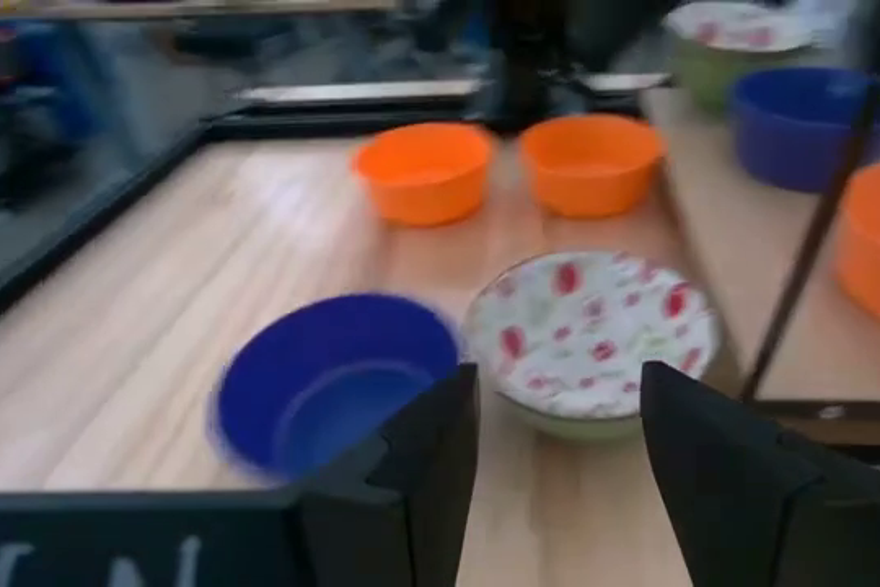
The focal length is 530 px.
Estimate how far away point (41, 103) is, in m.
2.630
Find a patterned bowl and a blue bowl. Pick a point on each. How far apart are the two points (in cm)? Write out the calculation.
Patterned bowl: at (589, 312), depth ≈ 31.1 cm
Blue bowl: at (343, 361), depth ≈ 30.9 cm
Offset in the image plane ≈ 14.7 cm
Depth offset = 31.1 - 30.9 = 0.2 cm
Distance = sqrt(offset in the image plane^2 + depth offset^2) = sqrt(14.7^2 + 0.2^2) = 14.7 cm
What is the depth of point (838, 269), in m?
0.287
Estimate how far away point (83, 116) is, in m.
2.848
